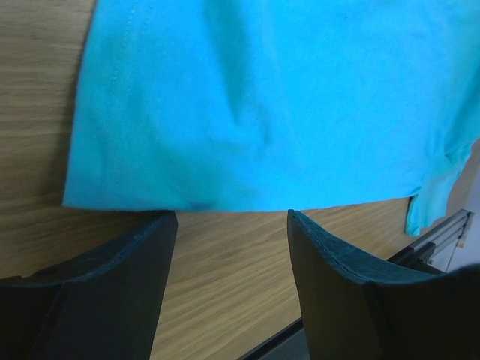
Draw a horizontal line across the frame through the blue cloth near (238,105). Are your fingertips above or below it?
below

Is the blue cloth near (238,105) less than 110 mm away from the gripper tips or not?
yep

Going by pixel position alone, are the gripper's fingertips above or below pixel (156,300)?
above

